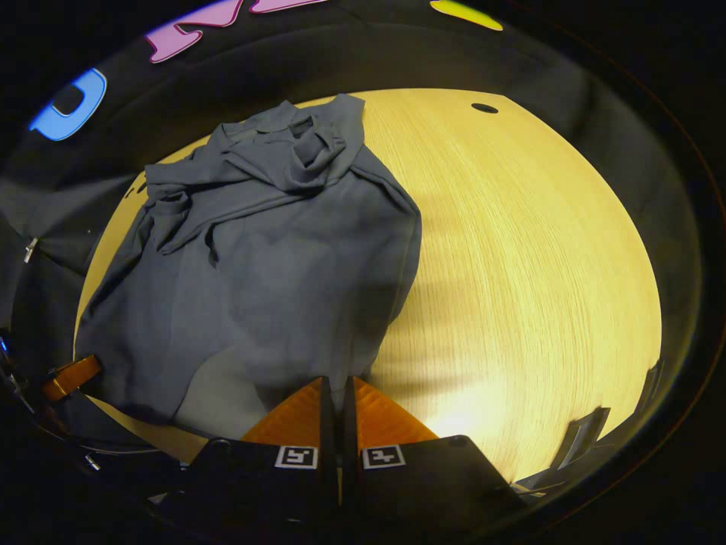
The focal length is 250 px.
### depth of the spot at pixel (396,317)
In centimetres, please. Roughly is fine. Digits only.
20

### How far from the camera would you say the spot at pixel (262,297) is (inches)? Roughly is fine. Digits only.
8

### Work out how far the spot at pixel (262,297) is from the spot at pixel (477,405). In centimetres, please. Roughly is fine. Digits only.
22

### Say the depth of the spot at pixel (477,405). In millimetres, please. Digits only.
156

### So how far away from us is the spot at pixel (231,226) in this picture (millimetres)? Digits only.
259

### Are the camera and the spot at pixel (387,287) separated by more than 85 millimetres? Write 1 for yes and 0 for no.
1

